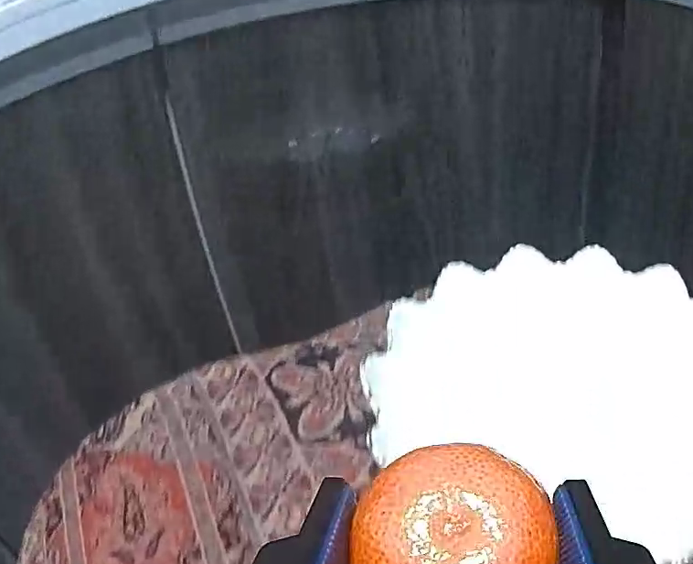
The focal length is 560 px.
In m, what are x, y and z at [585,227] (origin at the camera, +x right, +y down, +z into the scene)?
(0.298, -0.074, 0.664)

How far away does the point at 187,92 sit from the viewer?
0.43 m

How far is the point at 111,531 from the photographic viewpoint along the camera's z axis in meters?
0.35

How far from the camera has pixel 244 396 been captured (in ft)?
1.47

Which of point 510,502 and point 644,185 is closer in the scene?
point 510,502

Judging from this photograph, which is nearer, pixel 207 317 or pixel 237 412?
pixel 237 412

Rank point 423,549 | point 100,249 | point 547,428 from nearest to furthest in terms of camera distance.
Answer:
point 423,549
point 547,428
point 100,249

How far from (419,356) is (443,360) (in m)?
0.02

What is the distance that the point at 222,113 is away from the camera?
455mm

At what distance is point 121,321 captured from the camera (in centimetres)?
51.2

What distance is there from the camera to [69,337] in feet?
1.63

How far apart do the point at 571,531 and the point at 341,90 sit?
450 millimetres

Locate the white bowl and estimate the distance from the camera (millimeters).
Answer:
(644, 370), 384 millimeters

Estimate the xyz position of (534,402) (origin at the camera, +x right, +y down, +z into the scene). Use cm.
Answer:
(13.6, 8.7, 38.6)

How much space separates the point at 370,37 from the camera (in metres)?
0.46

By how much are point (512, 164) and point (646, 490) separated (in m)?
0.38

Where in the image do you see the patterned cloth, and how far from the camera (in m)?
(168, 516), 0.358 m

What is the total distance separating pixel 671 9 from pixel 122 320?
1.947ft

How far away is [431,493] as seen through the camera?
0.10m
